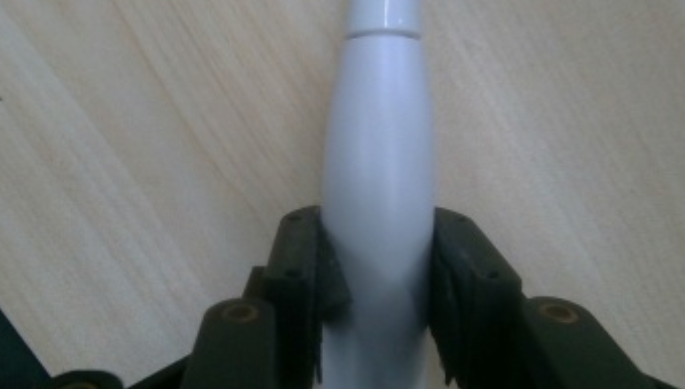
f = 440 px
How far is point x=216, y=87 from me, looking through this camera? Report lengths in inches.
4.4
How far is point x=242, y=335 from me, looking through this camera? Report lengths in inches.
2.5
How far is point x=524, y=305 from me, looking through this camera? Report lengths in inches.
2.8
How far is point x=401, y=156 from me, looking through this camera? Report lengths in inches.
3.2
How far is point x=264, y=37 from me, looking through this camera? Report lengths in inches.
4.4
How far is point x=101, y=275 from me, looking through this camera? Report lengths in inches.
4.6
